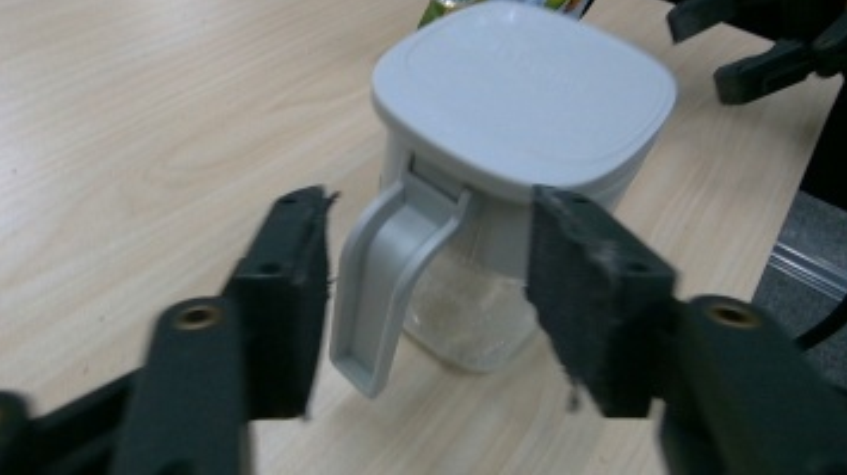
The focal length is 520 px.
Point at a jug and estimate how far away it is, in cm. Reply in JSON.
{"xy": [504, 189], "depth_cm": 12.7}
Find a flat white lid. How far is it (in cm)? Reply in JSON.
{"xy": [528, 82], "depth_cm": 15.2}
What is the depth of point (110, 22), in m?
0.364
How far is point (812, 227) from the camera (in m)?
1.102
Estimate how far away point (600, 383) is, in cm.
7.6
